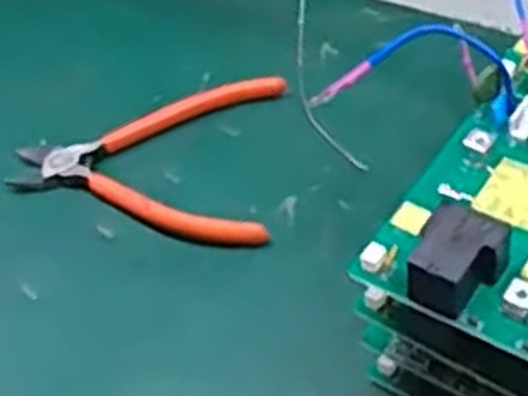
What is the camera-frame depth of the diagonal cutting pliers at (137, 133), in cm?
52.0
